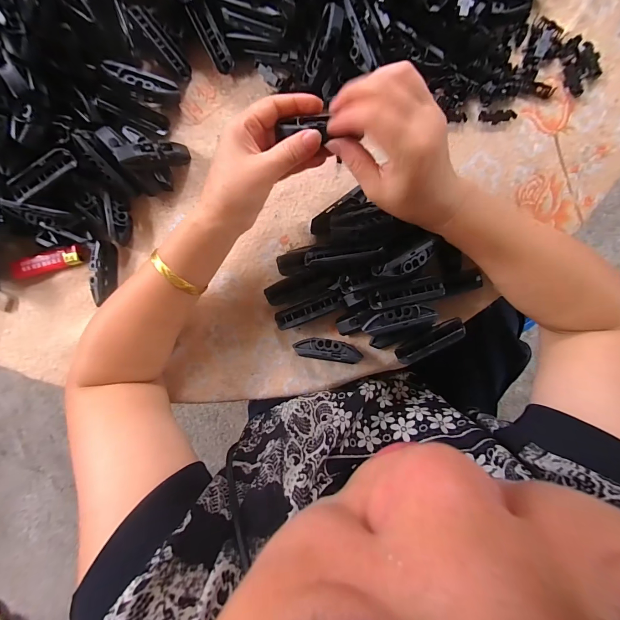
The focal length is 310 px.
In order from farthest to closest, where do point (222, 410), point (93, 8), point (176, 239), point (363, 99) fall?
point (222, 410) → point (93, 8) → point (176, 239) → point (363, 99)

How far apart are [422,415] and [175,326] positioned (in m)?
0.263

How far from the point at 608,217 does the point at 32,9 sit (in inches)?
52.48

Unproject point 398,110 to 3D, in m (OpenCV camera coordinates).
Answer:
(0.059, -0.133, 0.209)

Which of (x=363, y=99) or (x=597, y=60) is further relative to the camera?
(x=597, y=60)

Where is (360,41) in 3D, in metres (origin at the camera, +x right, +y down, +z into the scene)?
(0.046, -0.242, 0.282)

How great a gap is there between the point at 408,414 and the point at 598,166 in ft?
1.018

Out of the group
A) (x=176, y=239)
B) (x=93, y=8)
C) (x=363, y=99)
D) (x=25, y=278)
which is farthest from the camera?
(x=25, y=278)

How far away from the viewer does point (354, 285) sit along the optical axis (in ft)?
0.984

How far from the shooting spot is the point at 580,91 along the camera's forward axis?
0.992 ft

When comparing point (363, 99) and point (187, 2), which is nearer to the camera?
point (363, 99)

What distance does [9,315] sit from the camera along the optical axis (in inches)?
14.20

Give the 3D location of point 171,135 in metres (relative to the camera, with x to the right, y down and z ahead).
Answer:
(-0.151, -0.189, 0.340)

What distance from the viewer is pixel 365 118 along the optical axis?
216 mm

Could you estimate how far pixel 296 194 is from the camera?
33.7cm

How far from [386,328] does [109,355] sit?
0.252 meters

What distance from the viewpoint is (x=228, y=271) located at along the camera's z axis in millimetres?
345

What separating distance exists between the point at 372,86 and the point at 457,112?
0.510 feet

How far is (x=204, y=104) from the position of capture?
0.338 m

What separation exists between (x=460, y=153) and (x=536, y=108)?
0.081m

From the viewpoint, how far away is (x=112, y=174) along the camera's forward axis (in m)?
0.321

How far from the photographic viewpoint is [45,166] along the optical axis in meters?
0.305

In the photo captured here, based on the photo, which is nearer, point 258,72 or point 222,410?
point 258,72
